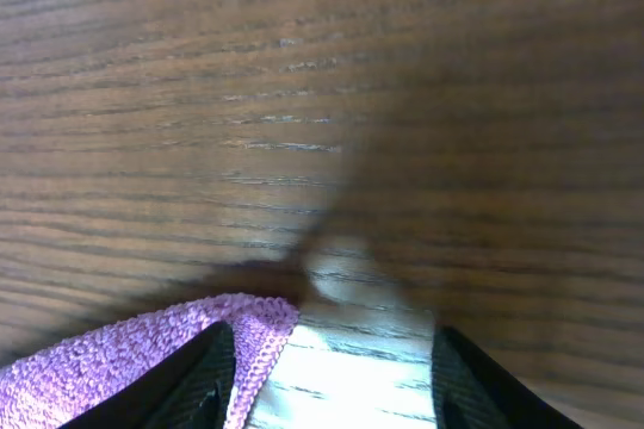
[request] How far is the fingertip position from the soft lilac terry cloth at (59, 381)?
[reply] around 0.10 metres
